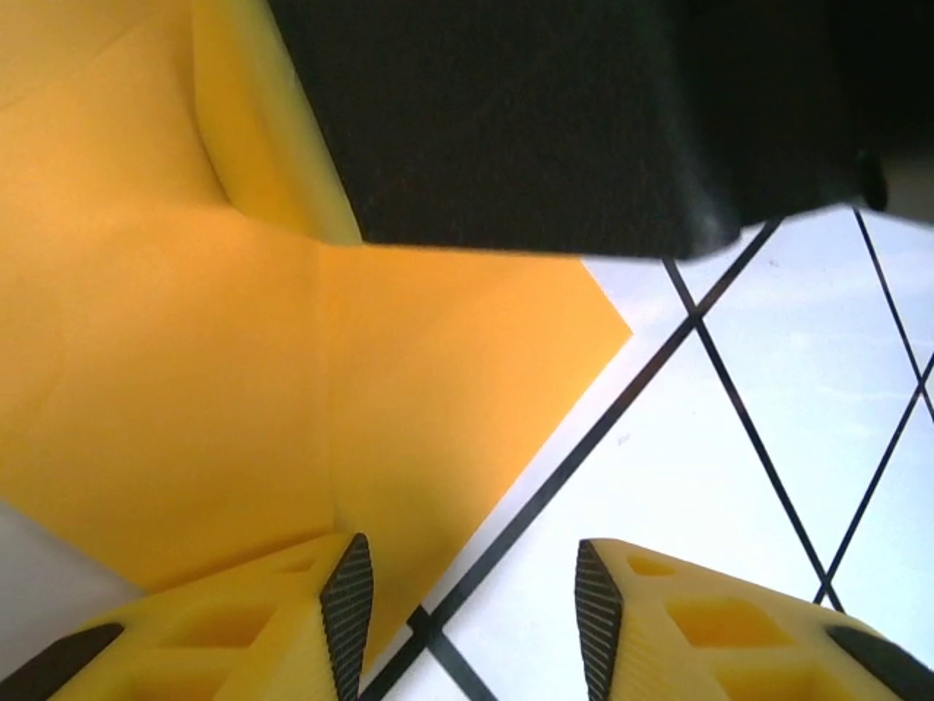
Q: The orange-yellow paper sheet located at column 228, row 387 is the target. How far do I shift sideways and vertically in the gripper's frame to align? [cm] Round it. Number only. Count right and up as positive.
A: [-4, 3]
